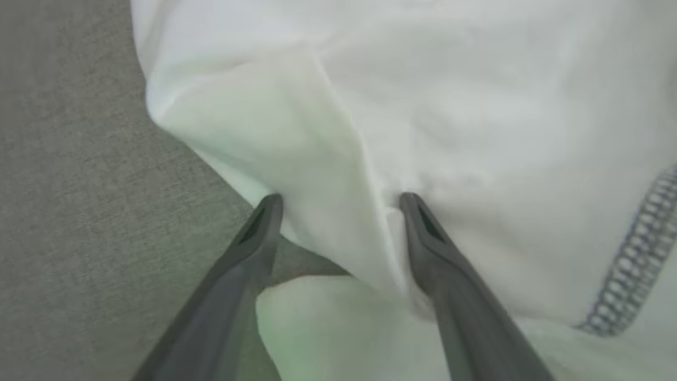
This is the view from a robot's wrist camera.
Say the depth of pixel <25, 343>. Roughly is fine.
About 4 inches

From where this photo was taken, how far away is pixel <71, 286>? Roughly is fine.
About 4 inches

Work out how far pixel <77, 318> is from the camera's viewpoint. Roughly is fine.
About 4 inches

